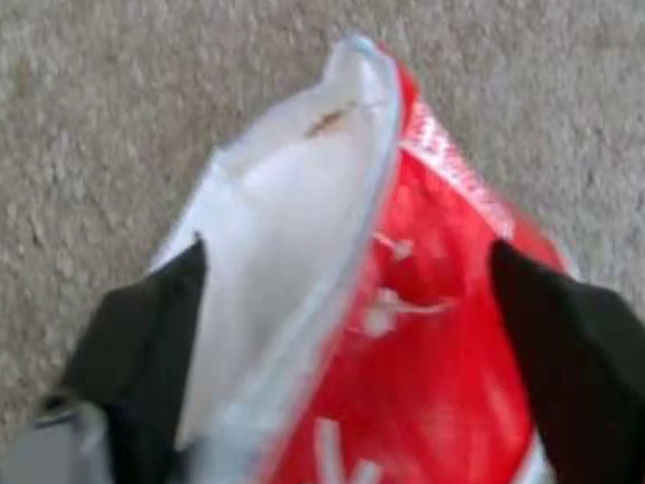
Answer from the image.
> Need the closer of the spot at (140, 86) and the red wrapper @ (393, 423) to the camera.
The red wrapper @ (393, 423)
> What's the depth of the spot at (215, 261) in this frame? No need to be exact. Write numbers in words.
Five inches
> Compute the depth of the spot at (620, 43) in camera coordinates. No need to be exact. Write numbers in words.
Eight inches
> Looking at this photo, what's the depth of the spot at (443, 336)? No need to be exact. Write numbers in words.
Five inches
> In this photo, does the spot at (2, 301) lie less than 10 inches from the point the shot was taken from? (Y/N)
Y
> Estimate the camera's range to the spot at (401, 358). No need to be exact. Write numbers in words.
Five inches
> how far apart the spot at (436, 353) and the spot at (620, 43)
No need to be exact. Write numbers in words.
Five inches
